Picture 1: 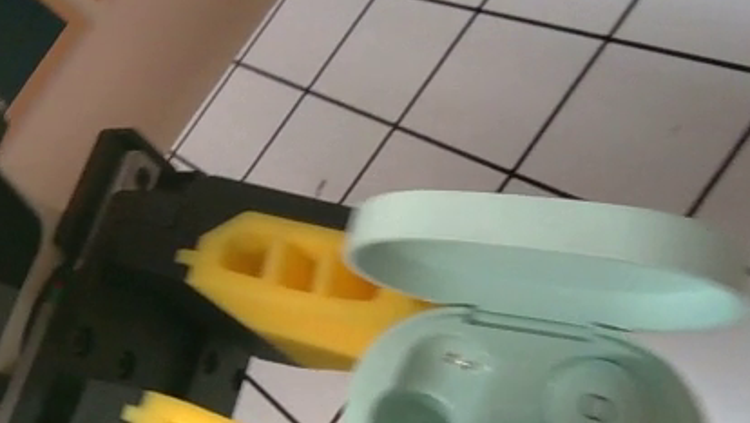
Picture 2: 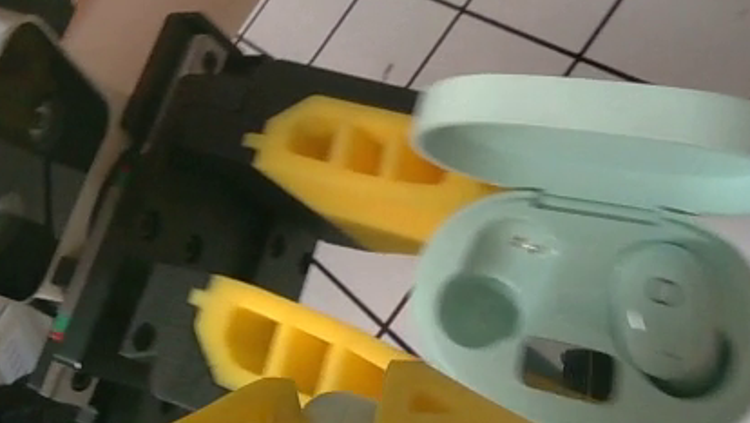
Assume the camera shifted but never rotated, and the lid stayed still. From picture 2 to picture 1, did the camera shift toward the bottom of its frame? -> no
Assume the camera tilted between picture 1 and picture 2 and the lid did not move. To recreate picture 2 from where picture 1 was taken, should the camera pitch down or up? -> down
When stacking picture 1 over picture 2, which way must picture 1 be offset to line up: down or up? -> up
